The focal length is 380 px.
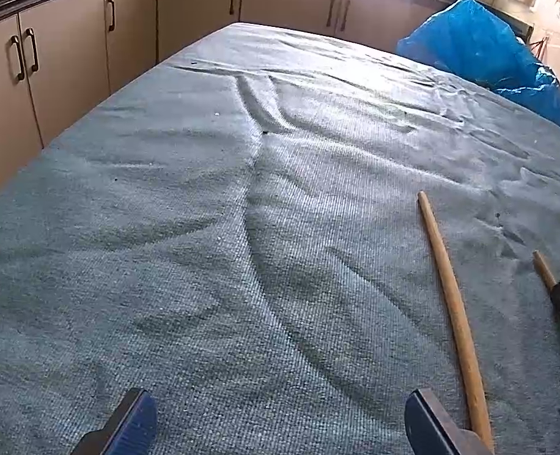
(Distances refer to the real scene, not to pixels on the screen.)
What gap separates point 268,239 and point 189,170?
69 millimetres

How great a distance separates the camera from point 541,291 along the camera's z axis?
18.4 cm

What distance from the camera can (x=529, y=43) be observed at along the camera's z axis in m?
1.046

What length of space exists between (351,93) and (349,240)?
204 mm

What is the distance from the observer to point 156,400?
0.113 meters

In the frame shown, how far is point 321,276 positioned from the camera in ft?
0.544

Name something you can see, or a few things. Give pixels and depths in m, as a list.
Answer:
- free chopstick (453, 306): 0.160 m
- blue cloth (163, 251): 0.164 m

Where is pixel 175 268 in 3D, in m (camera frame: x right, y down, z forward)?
(-0.045, 0.017, 0.158)

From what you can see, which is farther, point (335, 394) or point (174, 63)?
point (174, 63)

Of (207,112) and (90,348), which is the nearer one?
(90,348)

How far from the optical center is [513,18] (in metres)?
1.179

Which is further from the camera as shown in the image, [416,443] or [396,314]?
[396,314]

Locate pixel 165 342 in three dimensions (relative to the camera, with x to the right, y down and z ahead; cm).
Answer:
(-4.3, 4.2, 13.1)

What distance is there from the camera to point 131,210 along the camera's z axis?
0.180 m

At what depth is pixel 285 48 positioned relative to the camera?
423mm

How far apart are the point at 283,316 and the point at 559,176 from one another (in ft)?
1.151

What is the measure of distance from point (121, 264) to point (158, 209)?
0.039 m

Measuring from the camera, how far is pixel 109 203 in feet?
0.597
